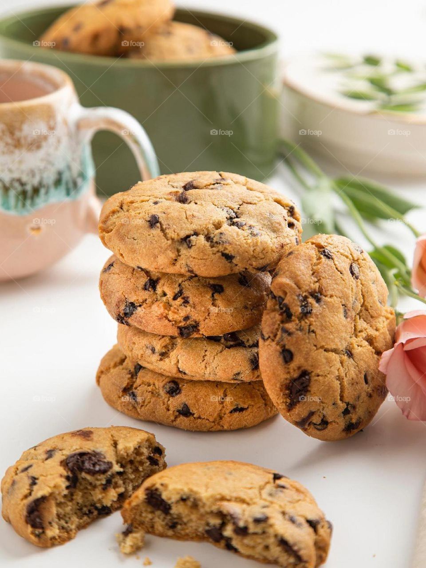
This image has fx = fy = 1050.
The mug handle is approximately 1.2 inches in width.
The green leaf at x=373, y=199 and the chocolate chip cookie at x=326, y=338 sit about 7.4 inches from each other.
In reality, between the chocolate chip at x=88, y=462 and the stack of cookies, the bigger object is the stack of cookies.
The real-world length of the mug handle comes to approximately 2.3 inches.
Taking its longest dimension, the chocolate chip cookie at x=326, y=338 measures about 2.8 inches.
